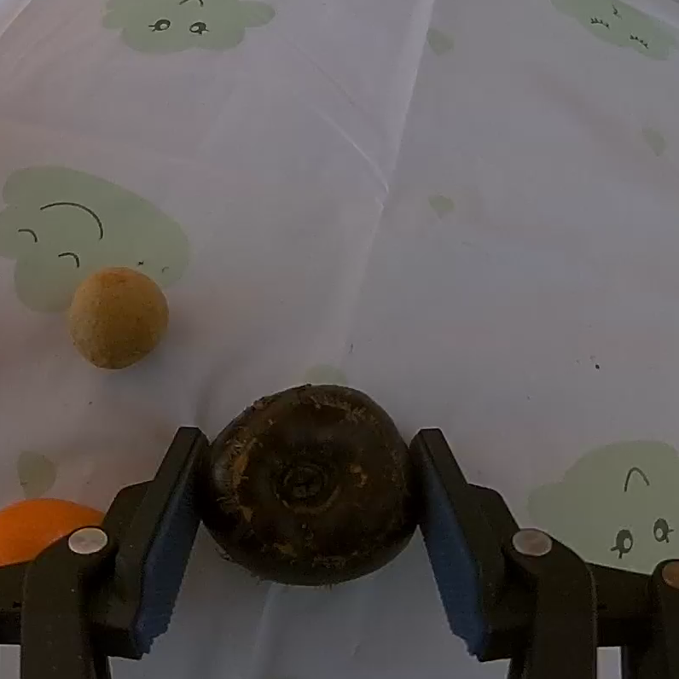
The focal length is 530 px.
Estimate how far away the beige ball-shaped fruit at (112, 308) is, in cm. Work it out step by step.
Real span ~ 2.3 cm
Endpoints: (94, 271), (139, 361)
Span in the image = sqrt((139 - 94)**2 + (361 - 271)**2) = 101 px
Depth = focal length * real span / span in the image = 530 * 2.3 / 101 = 12.1 cm
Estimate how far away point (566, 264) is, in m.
0.141
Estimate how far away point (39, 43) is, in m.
0.168
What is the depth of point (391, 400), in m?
0.126
